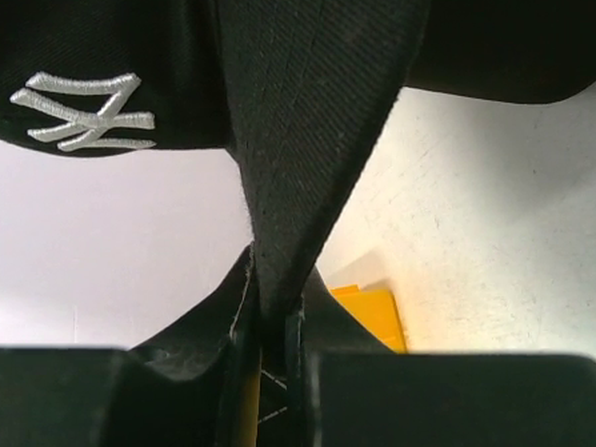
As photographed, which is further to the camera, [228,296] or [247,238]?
[247,238]

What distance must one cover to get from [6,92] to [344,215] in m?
0.377

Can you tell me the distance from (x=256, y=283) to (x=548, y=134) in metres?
0.155

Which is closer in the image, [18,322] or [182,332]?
[182,332]

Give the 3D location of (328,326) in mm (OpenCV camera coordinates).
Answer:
(5, 18, 90)

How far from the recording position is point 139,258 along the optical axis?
812mm

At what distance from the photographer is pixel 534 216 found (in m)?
0.227

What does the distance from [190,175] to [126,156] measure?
0.108m

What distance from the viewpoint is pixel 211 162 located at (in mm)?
874

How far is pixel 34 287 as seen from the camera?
2.541 ft

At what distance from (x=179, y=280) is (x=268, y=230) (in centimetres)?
73.9

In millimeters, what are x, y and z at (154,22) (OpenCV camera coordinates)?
(-36, -50, 127)

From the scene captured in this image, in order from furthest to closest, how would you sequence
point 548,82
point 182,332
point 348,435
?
1. point 548,82
2. point 182,332
3. point 348,435

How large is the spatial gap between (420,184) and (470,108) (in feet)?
0.248

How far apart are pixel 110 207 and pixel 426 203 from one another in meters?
0.626

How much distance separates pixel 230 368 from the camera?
0.229ft

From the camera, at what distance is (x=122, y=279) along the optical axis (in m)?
0.799

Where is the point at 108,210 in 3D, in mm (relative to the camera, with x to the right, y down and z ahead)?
(-298, -21, 824)

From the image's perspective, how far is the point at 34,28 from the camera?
0.124m

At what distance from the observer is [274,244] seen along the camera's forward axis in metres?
0.098

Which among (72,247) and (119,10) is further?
(72,247)

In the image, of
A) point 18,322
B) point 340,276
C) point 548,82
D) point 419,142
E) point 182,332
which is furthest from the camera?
point 18,322

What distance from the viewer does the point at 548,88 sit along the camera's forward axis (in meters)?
0.174
